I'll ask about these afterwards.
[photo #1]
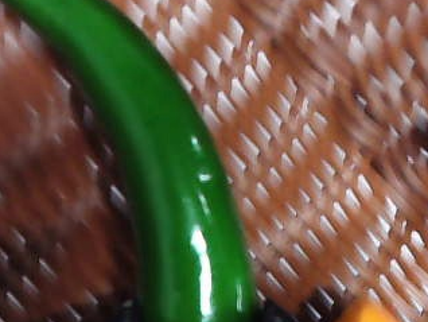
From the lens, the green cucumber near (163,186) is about 12.7cm away.
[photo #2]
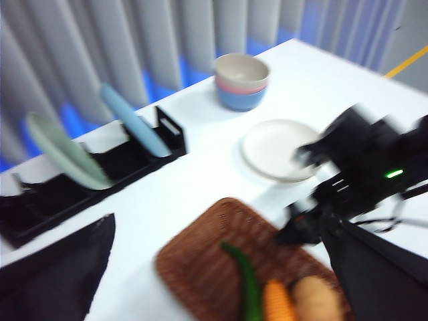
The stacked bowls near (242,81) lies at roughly 75.8cm from the camera.
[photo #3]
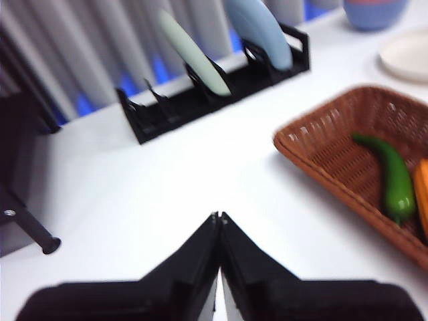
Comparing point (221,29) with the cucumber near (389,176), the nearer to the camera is the cucumber near (389,176).
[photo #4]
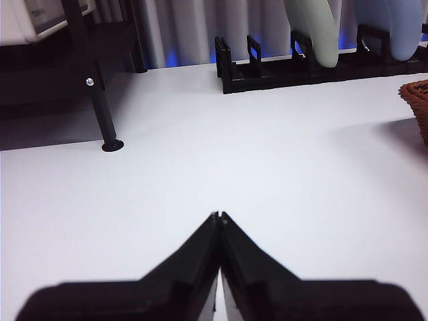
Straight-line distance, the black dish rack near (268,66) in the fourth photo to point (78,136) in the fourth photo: 38.5cm.
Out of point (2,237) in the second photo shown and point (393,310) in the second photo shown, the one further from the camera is point (2,237) in the second photo shown.
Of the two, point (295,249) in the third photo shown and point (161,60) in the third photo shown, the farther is point (161,60) in the third photo shown.
